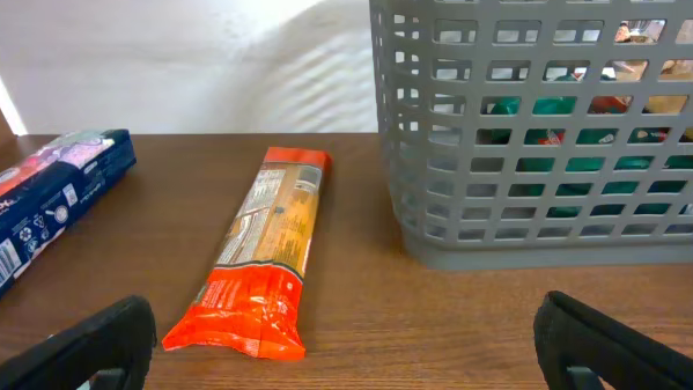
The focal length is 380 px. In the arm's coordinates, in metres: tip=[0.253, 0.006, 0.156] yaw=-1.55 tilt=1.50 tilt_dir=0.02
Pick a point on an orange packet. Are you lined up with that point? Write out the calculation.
Orange packet: pixel (243, 309)
Going straight down, the gripper lands: below the image
Gap right in the image ≈ -0.077 m
Gap up in the image ≈ 0.120 m
Image right, in the arm's axes = (cos(yaw), sin(yaw)) = (cos(-1.55), sin(-1.55)) = (0.021, -1.000)
Image up, in the arm's axes = (-sin(yaw), cos(yaw)) = (1.000, 0.021)
Move = gap right × image right + gap up × image up = -0.077 × (0.021, -1.000) + 0.120 × (1.000, 0.021) = (0.118, 0.080) m
Goal = tip + move = (0.253, 0.006) + (0.118, 0.080) = (0.371, 0.086) m
Distance to move = √(0.118² + 0.080²) = 0.143 m
Lined up (within 0.02 m)? 0.143 ≥ 0.02, so no
